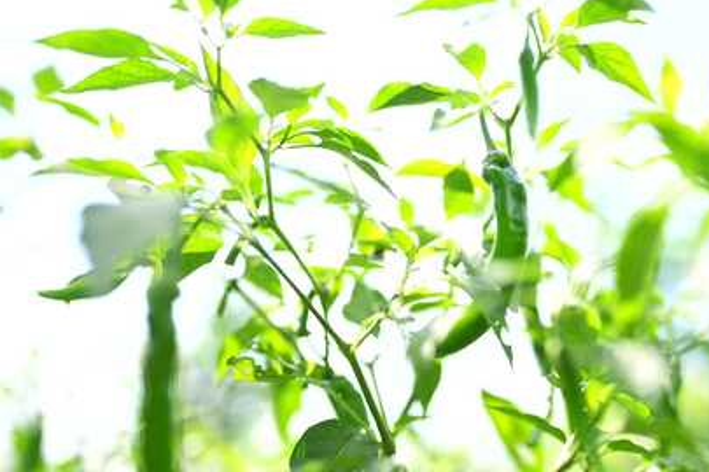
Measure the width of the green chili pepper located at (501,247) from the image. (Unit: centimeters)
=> Approx. 1.6 cm
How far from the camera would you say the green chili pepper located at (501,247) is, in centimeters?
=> Approx. 77.8 cm
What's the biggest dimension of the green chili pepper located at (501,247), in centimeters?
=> Approx. 9.6 cm
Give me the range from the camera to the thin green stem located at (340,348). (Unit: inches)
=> Approx. 34.8 in
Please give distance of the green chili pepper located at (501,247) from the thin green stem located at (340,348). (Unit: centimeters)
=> Approx. 14.7 cm
